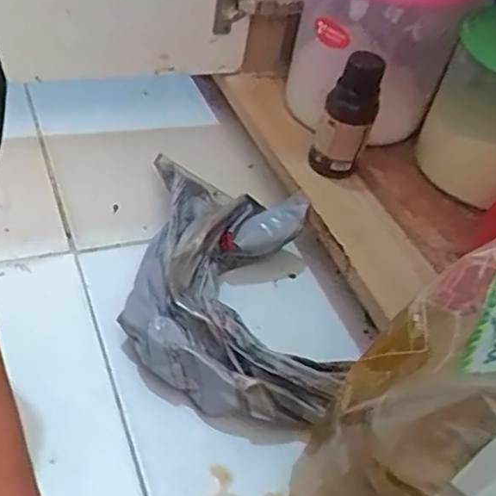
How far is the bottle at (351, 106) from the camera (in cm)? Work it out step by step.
Edge pixels: (370, 51), (327, 177)
Actual size ≈ 12.1 cm
Apparent size = √((370 - 327)² + (177 - 51)²) = 133 px
Focal length ≈ 640 px
Distance = focal length · actual size / apparent size = 640 · 12.1 / 133 = 58.2 cm
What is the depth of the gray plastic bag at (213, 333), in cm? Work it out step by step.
Edge pixels: (291, 198), (239, 417)
Actual size ≈ 20.3 cm
Apparent size = √((291 - 239)² + (417 - 198)²) = 225 px
Distance = focal length · actual size / apparent size = 640 · 20.3 / 225 = 57.7 cm
